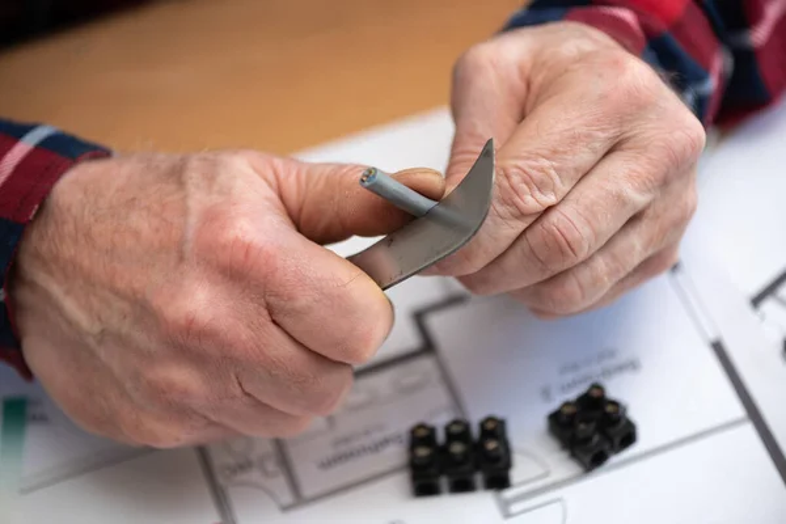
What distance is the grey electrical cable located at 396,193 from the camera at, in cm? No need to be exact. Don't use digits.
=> Twenty-seven centimetres.
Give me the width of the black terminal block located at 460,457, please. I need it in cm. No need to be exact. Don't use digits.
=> Three centimetres.
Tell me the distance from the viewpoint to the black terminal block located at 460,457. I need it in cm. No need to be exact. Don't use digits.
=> Thirty-two centimetres.
